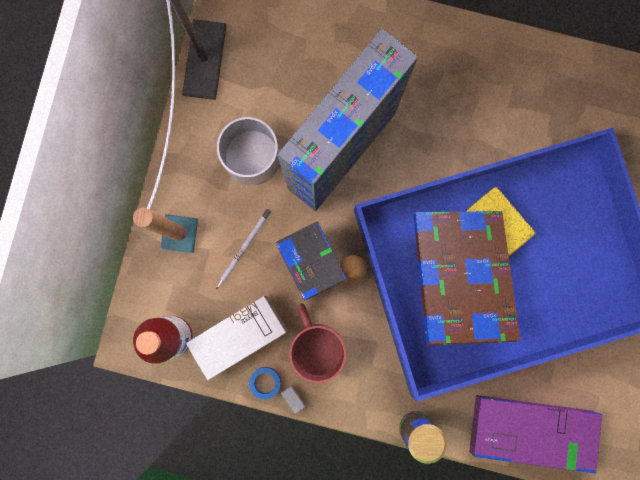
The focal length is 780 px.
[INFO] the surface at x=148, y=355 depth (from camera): 106cm
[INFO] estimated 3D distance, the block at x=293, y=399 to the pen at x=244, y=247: 24cm
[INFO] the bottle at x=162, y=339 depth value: 106cm
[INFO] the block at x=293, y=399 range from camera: 117cm
